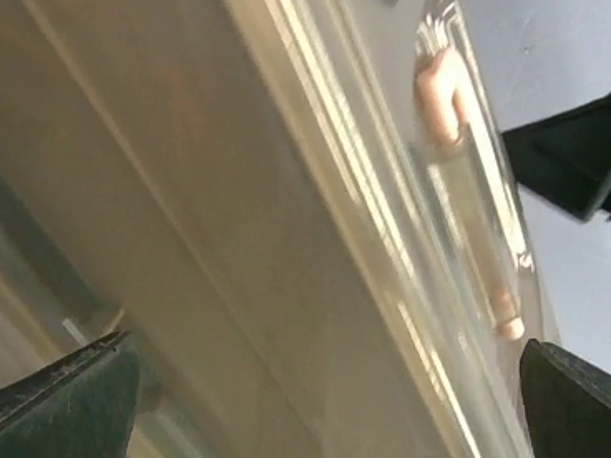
Point x=586, y=433 lies at roughly eleven centimetres from the camera.
Point x=497, y=48 lies at roughly sixty-three centimetres from the camera.
Point x=540, y=428 lies at roughly thirteen centimetres from the camera.
Point x=547, y=263 lies at roughly sixty-nine centimetres from the camera.
Point x=42, y=430 lies at roughly ten centimetres from the camera.
Point x=578, y=364 lies at roughly twelve centimetres from the camera.
